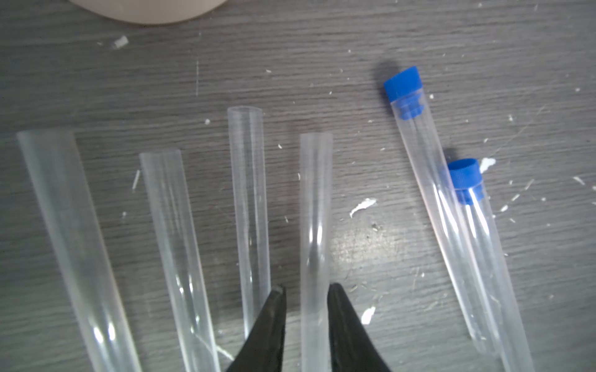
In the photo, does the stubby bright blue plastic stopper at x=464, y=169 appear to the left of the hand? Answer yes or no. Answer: no
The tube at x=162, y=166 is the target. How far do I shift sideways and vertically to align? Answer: 2.6 inches left and 1.9 inches up
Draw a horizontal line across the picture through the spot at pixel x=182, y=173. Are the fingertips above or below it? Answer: below
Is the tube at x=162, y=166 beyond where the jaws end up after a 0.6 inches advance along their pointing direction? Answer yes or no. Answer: yes
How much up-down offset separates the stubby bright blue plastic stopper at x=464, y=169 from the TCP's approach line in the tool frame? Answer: 1.8 inches up
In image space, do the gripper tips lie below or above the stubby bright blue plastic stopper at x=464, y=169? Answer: below
